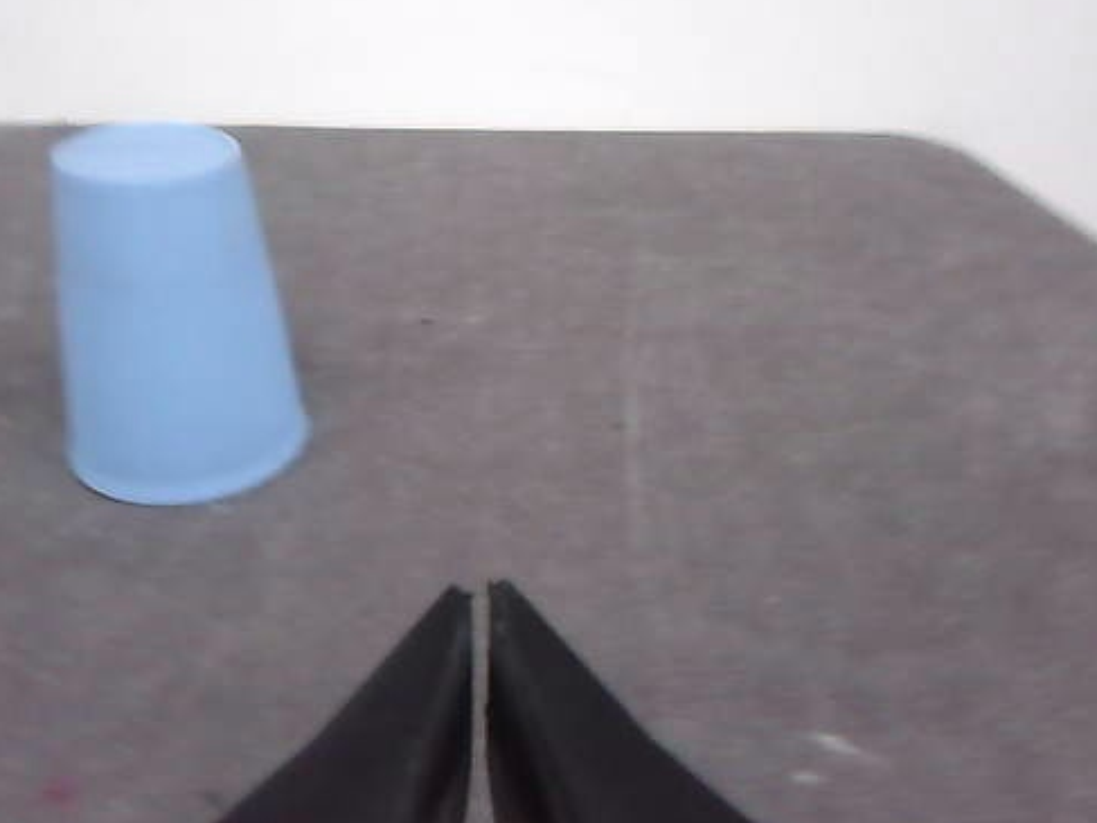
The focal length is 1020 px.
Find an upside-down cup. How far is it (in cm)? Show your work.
Pixel: (172, 314)
Endpoints: (165, 125), (193, 503)
Apparent size = √((193 - 165)² + (503 - 125)²) = 379 px
Actual size ≈ 12.4 cm
Distance from the camera = focal length · actual size / apparent size = 1020 · 12.4 / 379 = 33.4 cm
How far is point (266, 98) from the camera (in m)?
0.691
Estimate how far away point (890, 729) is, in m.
0.268
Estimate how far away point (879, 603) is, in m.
0.309
